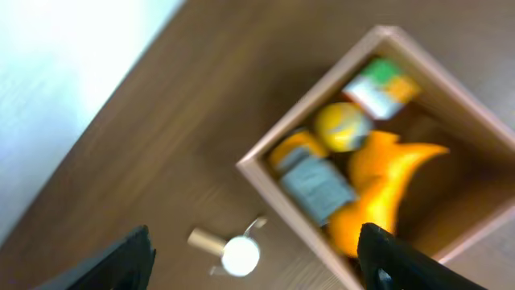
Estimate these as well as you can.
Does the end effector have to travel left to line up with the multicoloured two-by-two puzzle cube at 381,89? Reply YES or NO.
NO

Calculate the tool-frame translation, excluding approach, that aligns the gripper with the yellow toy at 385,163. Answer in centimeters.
right 12.9 centimeters, down 6.1 centimeters

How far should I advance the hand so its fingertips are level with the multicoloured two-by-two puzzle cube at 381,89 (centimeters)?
20.4 centimeters

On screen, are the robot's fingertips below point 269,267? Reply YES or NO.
NO

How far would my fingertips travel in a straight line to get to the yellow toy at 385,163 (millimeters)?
214 millimeters

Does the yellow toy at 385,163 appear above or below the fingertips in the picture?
above

